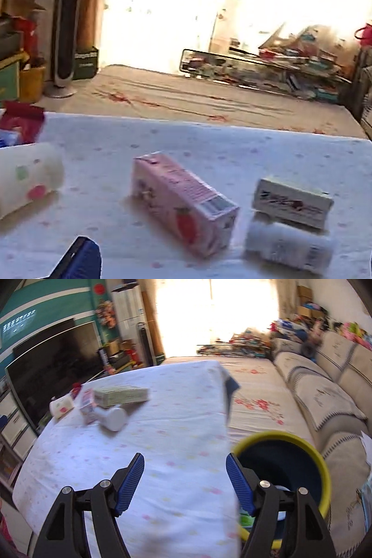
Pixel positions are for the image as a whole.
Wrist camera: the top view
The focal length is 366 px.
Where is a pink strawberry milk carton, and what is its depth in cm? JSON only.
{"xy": [185, 205], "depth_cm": 32.9}
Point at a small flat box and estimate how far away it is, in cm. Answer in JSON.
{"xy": [293, 202], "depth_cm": 33.0}
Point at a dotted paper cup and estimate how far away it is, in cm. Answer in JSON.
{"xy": [16, 177], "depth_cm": 30.1}
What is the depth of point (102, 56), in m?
2.846
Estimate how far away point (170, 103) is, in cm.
208.7
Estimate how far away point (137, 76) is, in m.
2.431
